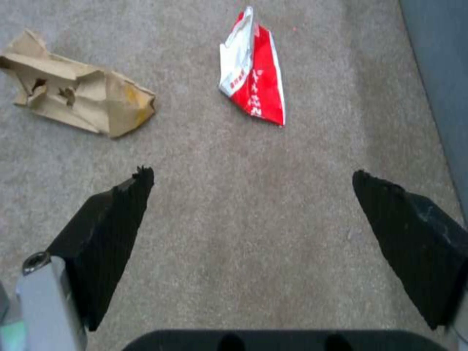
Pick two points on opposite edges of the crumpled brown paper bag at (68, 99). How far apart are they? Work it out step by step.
Physical size: about 8.3 cm
Opposite edges: (59, 121), (86, 63)
Size in pixels = sqrt((86 - 59)^2 + (121 - 63)^2) = 64 px
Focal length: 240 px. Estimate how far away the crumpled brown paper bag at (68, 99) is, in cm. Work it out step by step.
Depth = focal length * physical size / size in pixels = 240 * 8.3 / 64 = 31.1 cm
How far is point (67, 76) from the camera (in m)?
0.275
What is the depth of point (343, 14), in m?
0.484
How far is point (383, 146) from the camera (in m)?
0.361
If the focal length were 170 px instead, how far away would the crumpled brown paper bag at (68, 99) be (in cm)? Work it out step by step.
Depth = focal length * physical size / size in pixels = 170 * 8.3 / 64 = 22.0 cm
